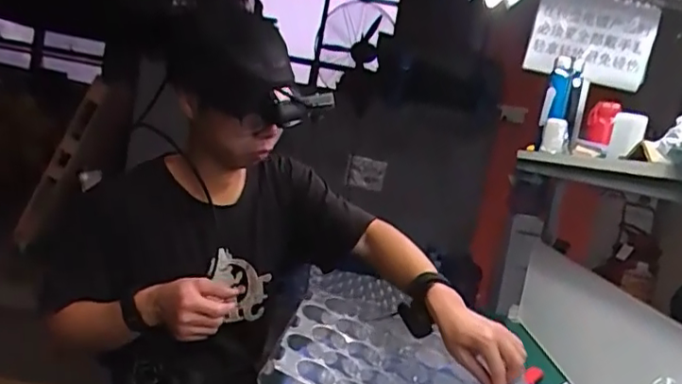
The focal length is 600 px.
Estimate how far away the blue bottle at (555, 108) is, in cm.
141.6
